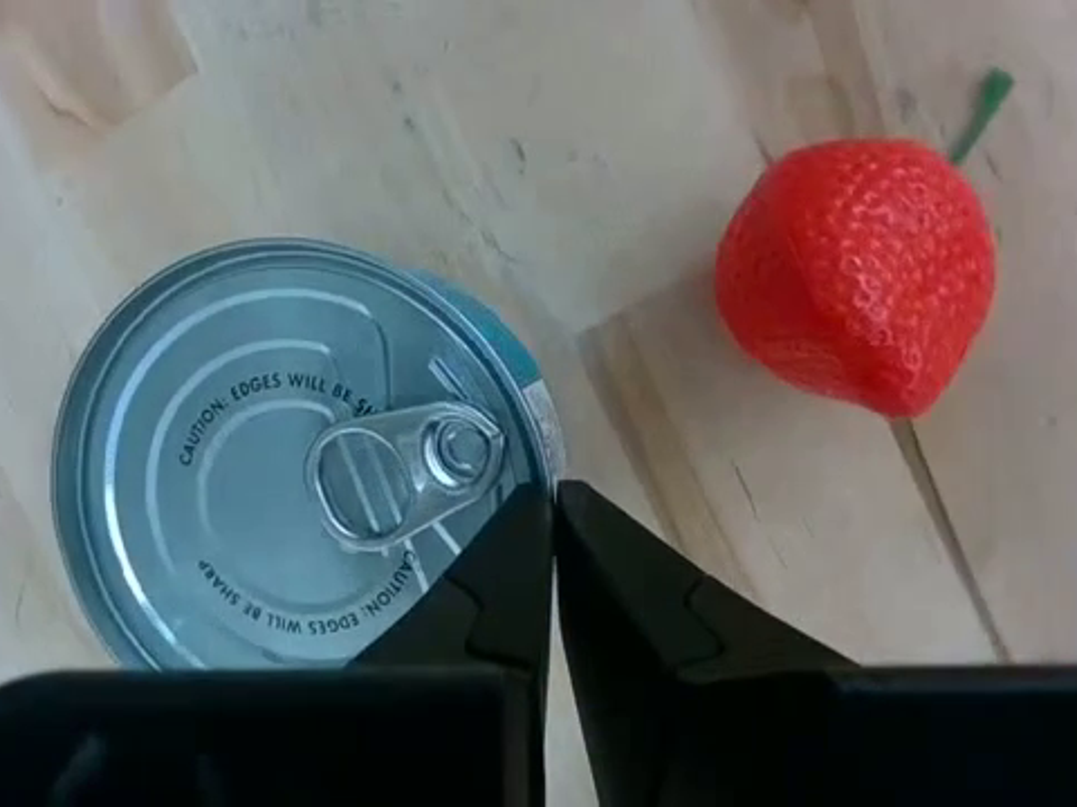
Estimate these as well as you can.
the red strawberry at (860,270) span across - 0.036m
the tuna can at (304,462) depth value - 0.115m
the red strawberry at (860,270) distance to camera - 0.091m
